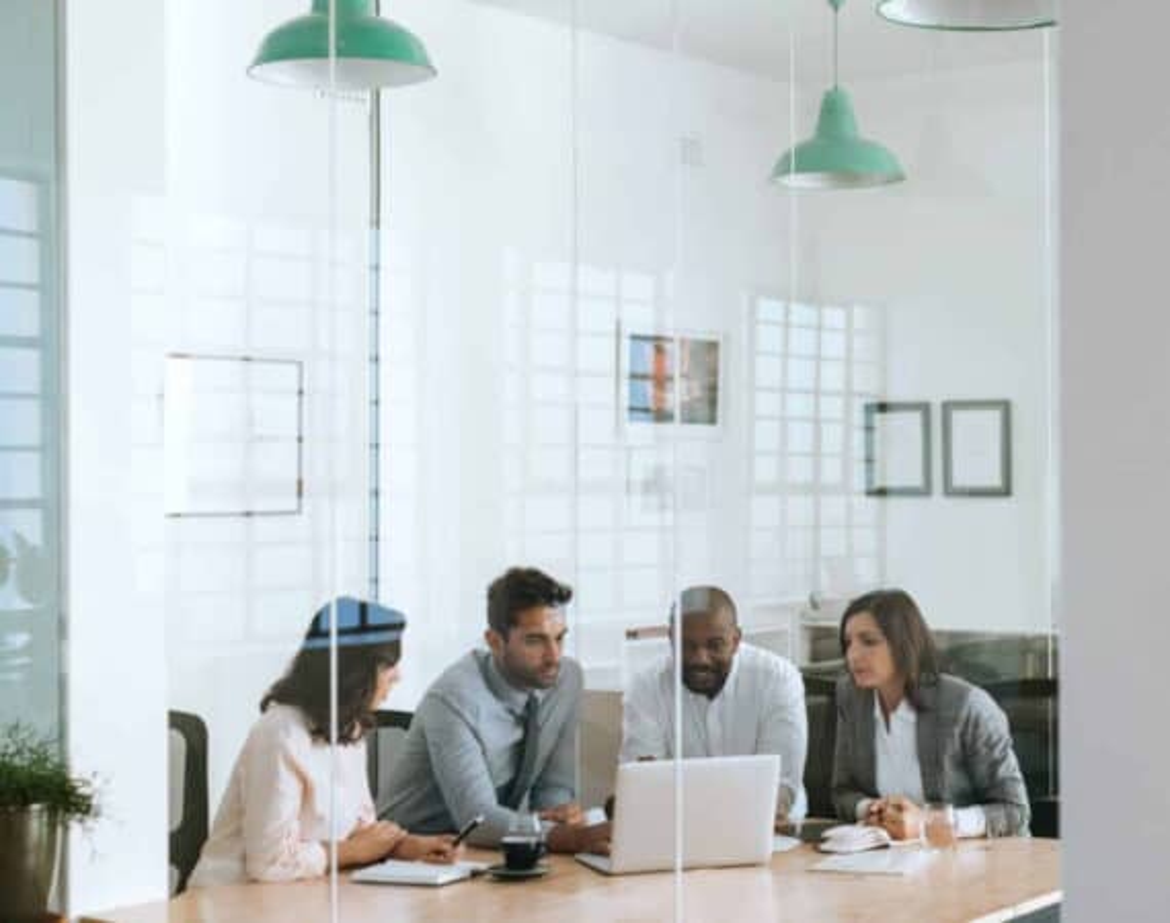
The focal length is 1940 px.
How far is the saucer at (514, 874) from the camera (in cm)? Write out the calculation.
Opposite edges: (487, 872), (548, 871)
Actual span ≈ 9.8 cm
Span in pixels = √((548 − 487)² + (872 − 871)²) = 61 px
Depth = focal length × actual span ÷ span in pixels = 1940 × 9.8 ÷ 61 = 311.7 cm
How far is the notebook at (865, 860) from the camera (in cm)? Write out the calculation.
Opposite edges: (818, 860), (931, 860)
Actual span ≈ 15.5 cm
Span in pixels = 931 − 818 = 113 px
Depth = focal length × actual span ÷ span in pixels = 1940 × 15.5 ÷ 113 = 266.1 cm
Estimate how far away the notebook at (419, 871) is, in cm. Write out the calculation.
Opposite edges: (352, 872), (483, 872)
Actual span ≈ 22.3 cm
Span in pixels = 483 − 352 = 131 px
Depth = focal length × actual span ÷ span in pixels = 1940 × 22.3 ÷ 131 = 330.2 cm
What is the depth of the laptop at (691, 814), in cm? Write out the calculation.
Opposite edges: (577, 856), (773, 844)
Actual span ≈ 29.3 cm
Span in pixels = √((773 − 577)² + (856 − 844)²) = 196 px
Depth = focal length × actual span ÷ span in pixels = 1940 × 29.3 ÷ 196 = 290.0 cm
